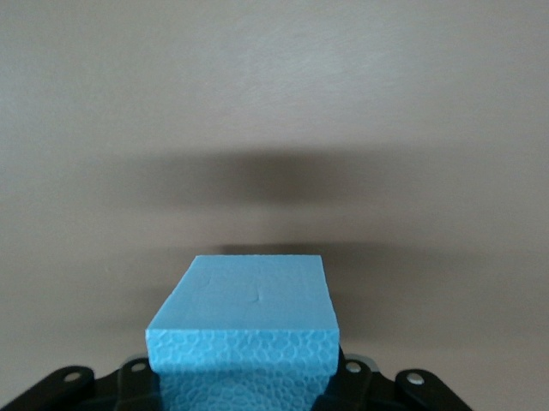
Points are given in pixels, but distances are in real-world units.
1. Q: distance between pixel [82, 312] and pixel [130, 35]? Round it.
16 centimeters
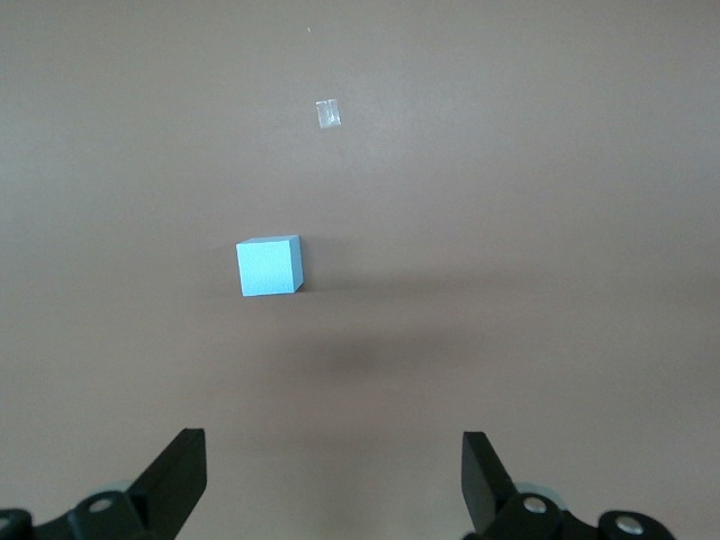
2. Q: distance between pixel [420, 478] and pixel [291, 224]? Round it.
39 centimeters
